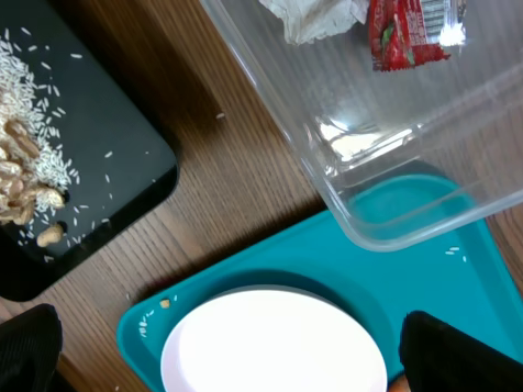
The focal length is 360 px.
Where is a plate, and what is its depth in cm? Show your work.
Position in the image: (276, 346)
Opposite edges: (166, 342), (375, 342)
Span in pixels = 375 - 166 = 209 px
Actual span ~ 16.7 cm
Distance from the camera = focal length * actual span / span in pixels = 360 * 16.7 / 209 = 28.8 cm
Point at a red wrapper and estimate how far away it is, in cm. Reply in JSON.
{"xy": [411, 26], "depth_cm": 19.0}
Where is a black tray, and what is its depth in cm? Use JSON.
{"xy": [117, 165], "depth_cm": 26.4}
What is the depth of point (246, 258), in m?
0.279
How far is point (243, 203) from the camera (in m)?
0.269
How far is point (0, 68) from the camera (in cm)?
24.3
